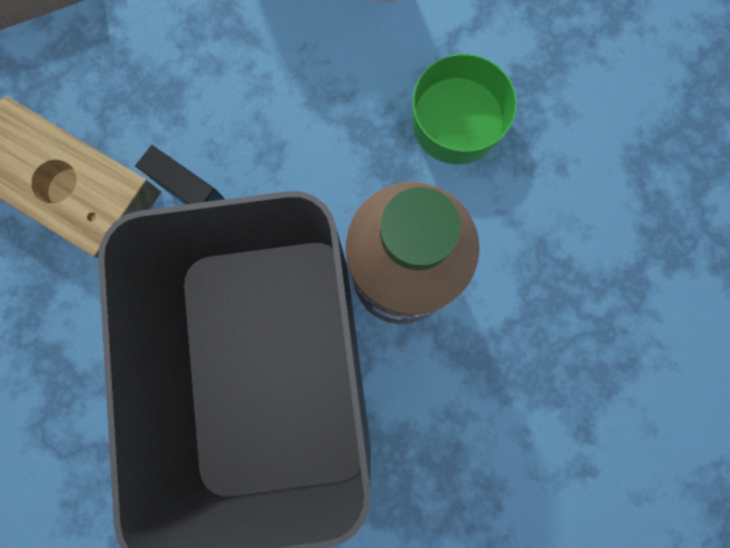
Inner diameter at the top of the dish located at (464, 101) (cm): 5.9
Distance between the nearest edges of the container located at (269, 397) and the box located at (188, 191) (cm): 1.1
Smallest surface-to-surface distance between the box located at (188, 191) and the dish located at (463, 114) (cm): 12.0
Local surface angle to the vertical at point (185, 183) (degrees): 90
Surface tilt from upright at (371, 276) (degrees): 33
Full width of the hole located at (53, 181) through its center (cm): 2.7
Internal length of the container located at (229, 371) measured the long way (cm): 14.2
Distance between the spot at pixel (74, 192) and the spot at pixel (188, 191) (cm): 8.5
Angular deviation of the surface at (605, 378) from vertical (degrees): 90
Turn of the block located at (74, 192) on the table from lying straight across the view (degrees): 31
